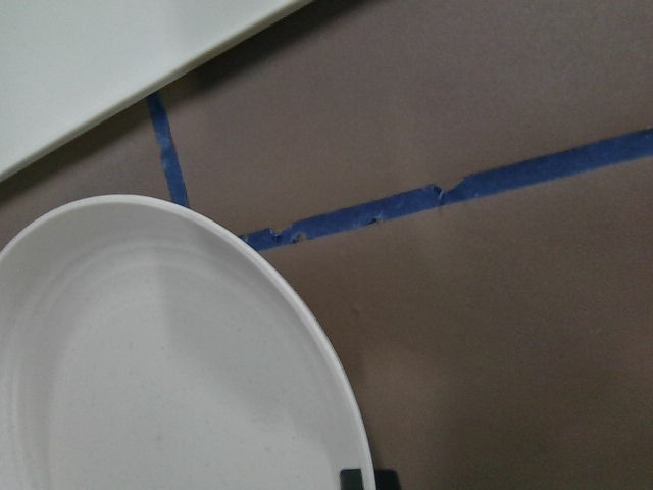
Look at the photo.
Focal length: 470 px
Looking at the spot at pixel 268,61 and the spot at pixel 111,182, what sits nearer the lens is the spot at pixel 268,61.
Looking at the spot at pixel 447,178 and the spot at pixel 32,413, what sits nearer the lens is the spot at pixel 447,178.
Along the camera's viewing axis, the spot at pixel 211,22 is nine inches out.
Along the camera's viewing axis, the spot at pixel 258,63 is nine inches out.
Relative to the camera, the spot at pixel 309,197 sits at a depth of eight inches.
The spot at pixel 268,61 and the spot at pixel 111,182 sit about four inches from each other.
